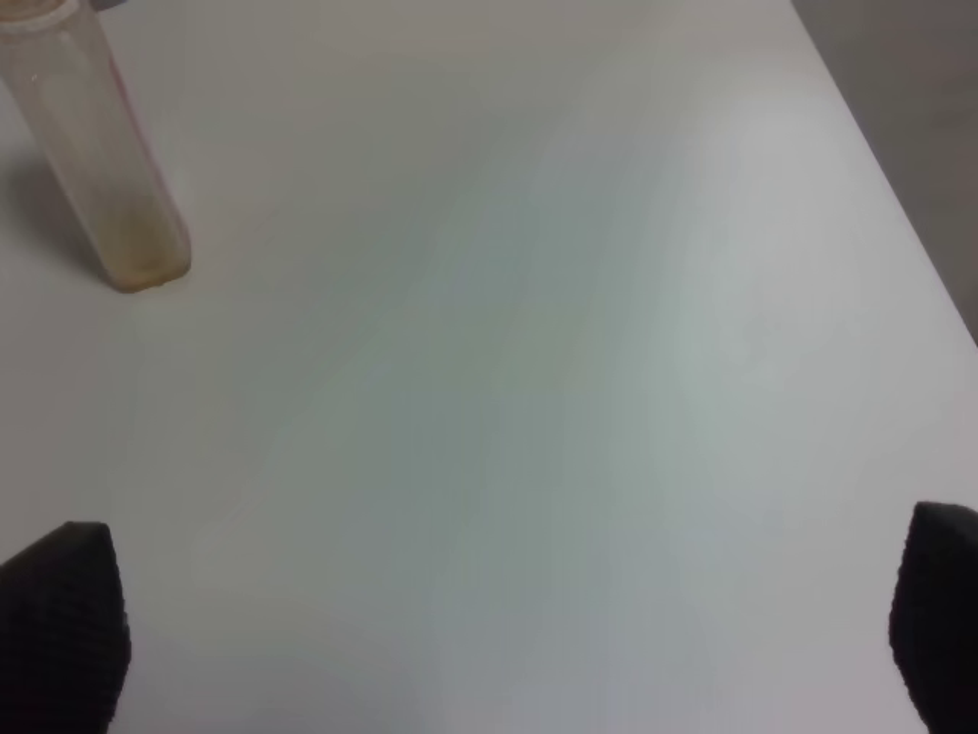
The bottle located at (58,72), left or right of the fingertips, and how much (cm)? Use a full sentence.
=> The side offset from the fingertips to the bottle works out to 16.1 cm left.
Looking through the gripper camera, what's the vertical distance between the gripper's aim line and the bottle (cm)? Use a full sentence.
=> In the tool frame, the up-or-down offset from the tool line to the bottle is 3.9 cm up.
What's the forward offset of the bottle from the fingertips along the tool axis (cm)? Use a full sentence.
=> The remaining forward travel before the fingers are even with the bottle is 28.3 cm.
